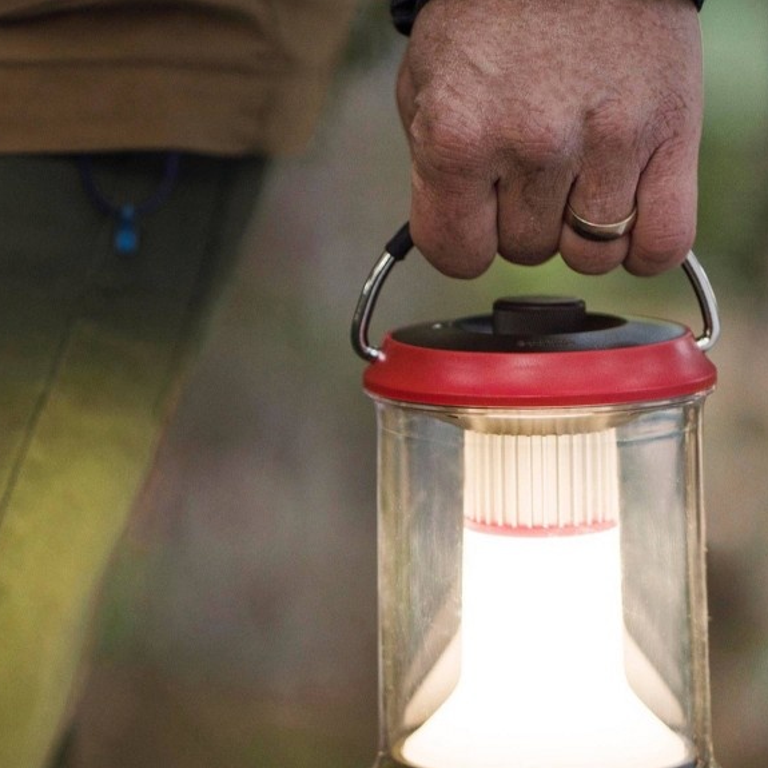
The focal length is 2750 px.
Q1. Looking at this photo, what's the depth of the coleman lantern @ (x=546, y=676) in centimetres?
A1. about 77.6 centimeters

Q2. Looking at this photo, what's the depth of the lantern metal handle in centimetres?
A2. about 77.6 centimeters

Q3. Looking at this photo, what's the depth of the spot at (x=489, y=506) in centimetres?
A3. about 78.3 centimeters

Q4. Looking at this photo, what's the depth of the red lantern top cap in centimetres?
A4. about 74.5 centimeters

